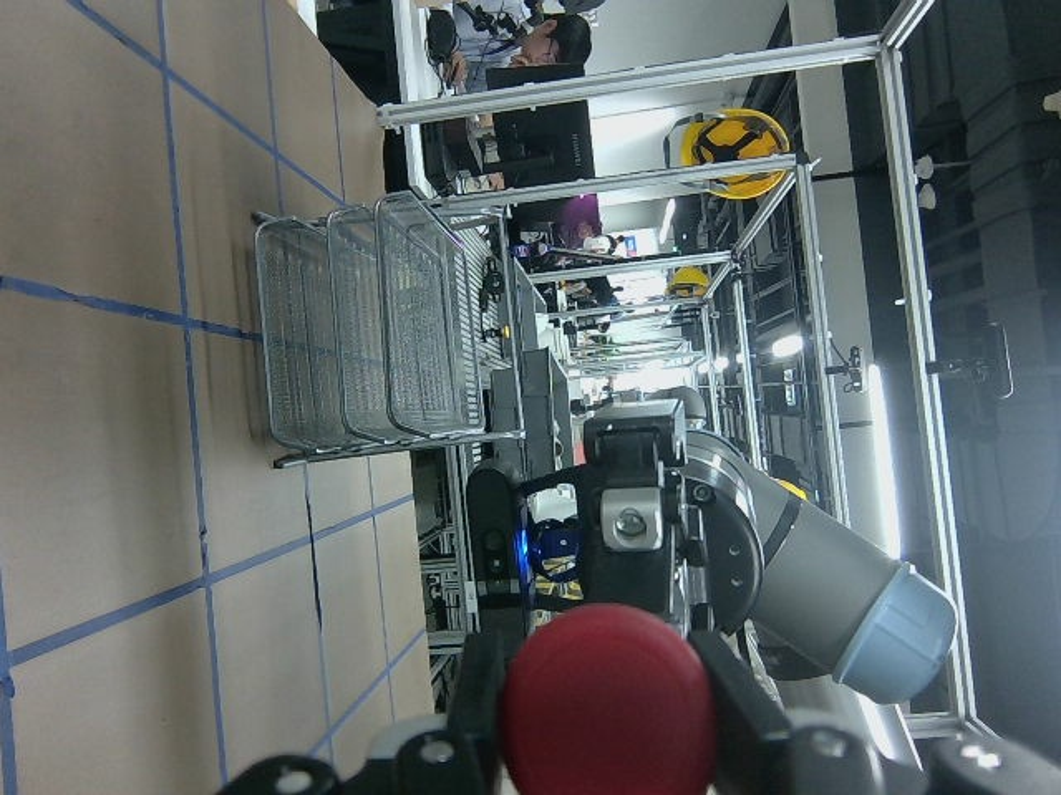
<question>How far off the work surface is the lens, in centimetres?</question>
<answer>It's 39.1 centimetres up.</answer>
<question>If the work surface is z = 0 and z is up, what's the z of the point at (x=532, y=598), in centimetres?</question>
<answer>Its height is 34.5 centimetres.</answer>
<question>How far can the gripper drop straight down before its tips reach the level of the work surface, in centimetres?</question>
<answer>I'd estimate 38.1 centimetres.</answer>
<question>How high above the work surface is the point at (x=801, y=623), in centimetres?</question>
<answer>It's 47.7 centimetres up.</answer>
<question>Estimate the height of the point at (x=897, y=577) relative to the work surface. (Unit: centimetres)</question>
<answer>It's 53.1 centimetres up.</answer>
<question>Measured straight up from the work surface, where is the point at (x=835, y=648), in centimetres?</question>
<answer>It's 49.3 centimetres up.</answer>
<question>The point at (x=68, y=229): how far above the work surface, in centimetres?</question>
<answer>It's 0.0 centimetres up.</answer>
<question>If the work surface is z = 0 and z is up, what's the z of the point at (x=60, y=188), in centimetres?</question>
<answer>Its height is 0.0 centimetres.</answer>
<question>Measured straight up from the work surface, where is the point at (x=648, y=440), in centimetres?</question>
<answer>It's 40.0 centimetres up.</answer>
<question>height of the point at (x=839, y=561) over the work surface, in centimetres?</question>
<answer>It's 50.1 centimetres up.</answer>
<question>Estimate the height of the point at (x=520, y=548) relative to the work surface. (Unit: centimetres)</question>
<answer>It's 34.3 centimetres up.</answer>
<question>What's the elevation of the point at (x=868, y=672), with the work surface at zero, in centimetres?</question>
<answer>Its height is 50.9 centimetres.</answer>
